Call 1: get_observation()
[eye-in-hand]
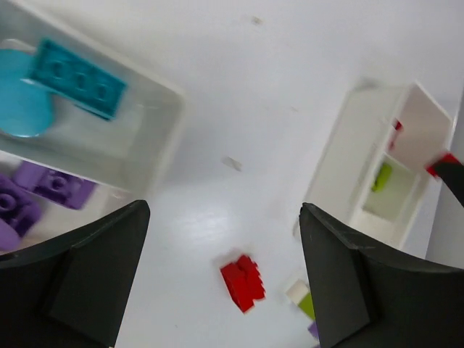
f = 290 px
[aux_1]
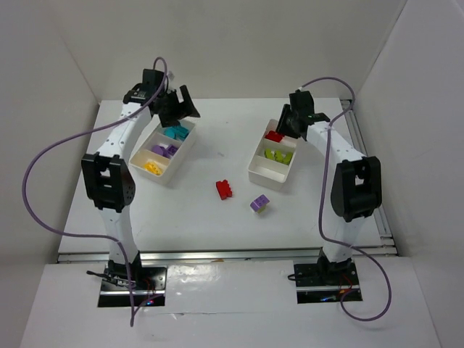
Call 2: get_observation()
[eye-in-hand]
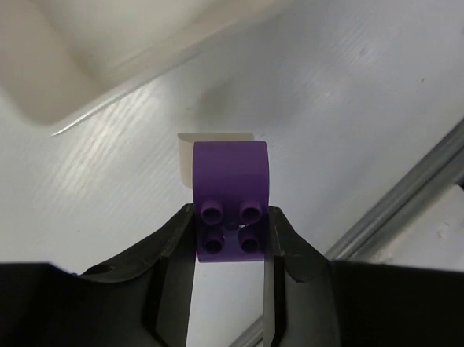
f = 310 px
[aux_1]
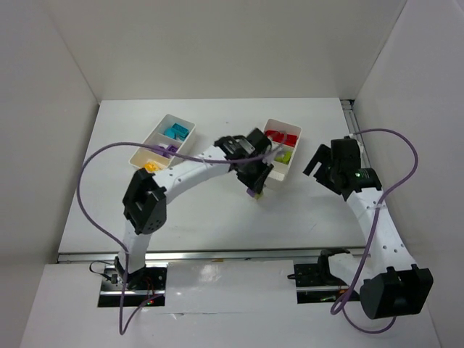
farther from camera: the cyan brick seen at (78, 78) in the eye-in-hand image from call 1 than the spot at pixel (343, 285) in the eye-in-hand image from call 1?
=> yep
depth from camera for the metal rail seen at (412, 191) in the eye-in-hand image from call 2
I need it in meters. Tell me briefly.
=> 0.29 m.
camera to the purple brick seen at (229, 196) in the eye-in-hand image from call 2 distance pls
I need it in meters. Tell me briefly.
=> Somewhere near 0.13 m.
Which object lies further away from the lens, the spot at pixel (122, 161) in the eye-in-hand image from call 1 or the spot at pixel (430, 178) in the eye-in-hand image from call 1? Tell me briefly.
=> The spot at pixel (430, 178) in the eye-in-hand image from call 1 is the farther one.
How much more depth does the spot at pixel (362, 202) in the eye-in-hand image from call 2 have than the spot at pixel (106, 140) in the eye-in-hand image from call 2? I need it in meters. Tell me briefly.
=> Around 0.05 m deeper.
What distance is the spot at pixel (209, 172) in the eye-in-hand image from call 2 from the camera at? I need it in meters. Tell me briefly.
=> Around 0.13 m.
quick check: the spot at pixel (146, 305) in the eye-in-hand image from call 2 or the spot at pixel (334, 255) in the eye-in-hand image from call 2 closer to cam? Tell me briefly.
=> The spot at pixel (146, 305) in the eye-in-hand image from call 2 is the nearer one.
